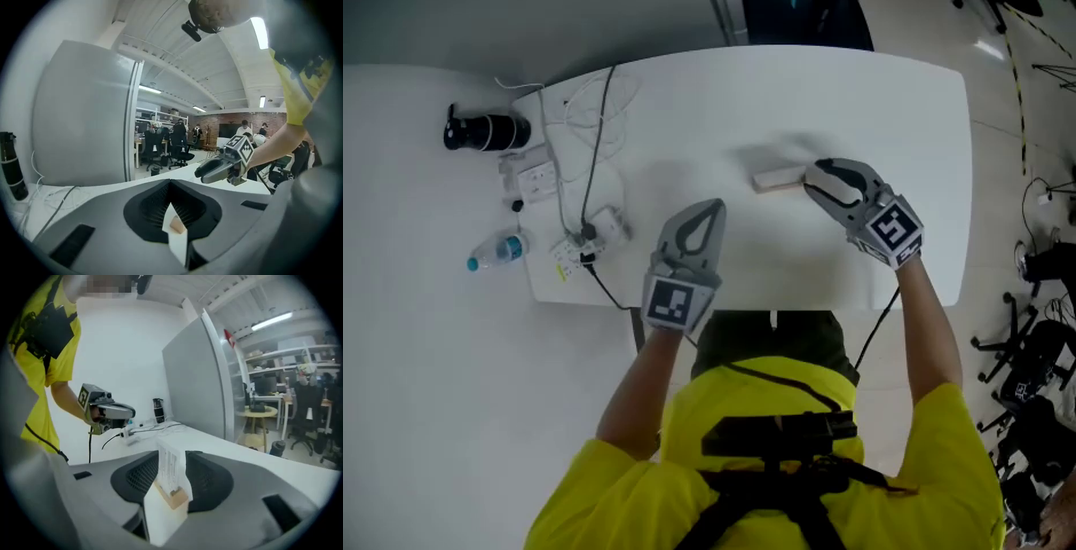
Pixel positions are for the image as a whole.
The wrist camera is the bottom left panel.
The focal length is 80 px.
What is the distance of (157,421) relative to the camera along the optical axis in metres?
0.793

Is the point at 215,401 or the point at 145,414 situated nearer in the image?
the point at 215,401

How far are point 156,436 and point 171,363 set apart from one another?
602 millimetres

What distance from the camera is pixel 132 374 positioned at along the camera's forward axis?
71.2cm

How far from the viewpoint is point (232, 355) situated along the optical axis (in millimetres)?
404

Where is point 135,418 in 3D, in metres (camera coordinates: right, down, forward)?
(-0.350, 0.074, 0.746)

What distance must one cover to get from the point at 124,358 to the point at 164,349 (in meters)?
0.413

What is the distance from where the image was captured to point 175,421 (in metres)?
0.727

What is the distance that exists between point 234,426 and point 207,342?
0.489 metres

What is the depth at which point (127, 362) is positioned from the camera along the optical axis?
678mm

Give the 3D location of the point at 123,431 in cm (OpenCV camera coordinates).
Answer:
(-32.1, 13.6, 48.2)

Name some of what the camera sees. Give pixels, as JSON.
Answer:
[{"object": "white card", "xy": [170, 464]}]

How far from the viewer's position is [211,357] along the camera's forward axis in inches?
14.56

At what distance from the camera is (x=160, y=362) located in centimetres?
81.8

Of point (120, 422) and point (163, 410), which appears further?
point (163, 410)

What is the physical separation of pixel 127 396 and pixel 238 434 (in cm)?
97.2

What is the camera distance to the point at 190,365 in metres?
0.502
